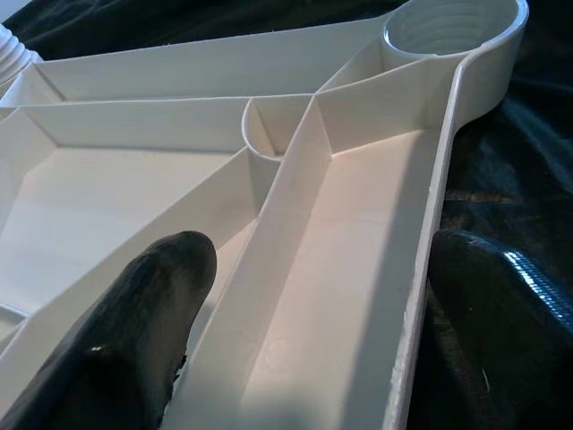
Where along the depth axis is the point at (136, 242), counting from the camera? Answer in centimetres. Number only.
14.6
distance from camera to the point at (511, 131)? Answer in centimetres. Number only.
15.8
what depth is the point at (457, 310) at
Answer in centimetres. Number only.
8.5
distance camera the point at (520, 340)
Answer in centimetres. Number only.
6.4
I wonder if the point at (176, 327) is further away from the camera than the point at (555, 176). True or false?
false
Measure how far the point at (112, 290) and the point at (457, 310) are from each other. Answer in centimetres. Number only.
7.5
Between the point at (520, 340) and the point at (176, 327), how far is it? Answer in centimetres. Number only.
6.7
